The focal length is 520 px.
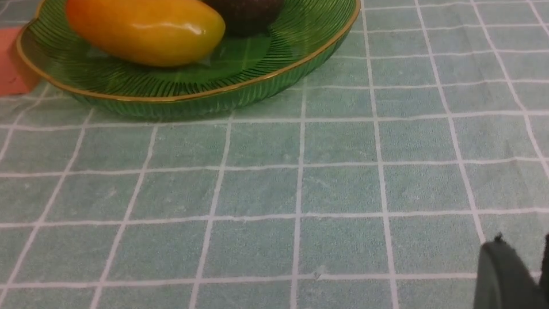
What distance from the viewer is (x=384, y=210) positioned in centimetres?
28.0

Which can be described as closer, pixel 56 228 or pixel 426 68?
pixel 56 228

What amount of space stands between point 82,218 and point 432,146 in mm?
207

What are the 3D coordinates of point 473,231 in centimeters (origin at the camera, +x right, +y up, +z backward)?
(10.3, -4.0, -26.3)

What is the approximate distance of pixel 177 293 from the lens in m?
0.26

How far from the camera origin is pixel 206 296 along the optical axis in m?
0.26

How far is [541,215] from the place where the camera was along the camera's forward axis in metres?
0.27

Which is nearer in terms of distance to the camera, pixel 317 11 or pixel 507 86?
pixel 507 86

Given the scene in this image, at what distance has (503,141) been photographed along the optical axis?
12.17 inches

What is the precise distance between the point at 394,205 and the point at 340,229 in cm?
3.4

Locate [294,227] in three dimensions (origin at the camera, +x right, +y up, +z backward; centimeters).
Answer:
(1.1, -3.9, -28.0)

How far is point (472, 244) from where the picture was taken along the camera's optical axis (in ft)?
0.84

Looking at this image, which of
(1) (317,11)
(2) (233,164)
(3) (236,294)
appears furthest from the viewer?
(1) (317,11)

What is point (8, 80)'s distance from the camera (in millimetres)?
387

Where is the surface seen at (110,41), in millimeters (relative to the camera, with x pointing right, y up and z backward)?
(-110, 77, -367)

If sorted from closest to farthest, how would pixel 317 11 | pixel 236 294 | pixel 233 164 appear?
pixel 236 294
pixel 233 164
pixel 317 11

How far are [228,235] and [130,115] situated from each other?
0.13 metres

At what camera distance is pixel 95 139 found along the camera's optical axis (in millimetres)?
353

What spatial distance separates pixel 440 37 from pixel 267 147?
0.584ft

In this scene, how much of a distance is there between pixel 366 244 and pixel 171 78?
20.5 cm

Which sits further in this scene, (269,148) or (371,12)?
(371,12)

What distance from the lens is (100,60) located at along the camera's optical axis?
16.00 inches

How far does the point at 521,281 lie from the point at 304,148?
239 millimetres
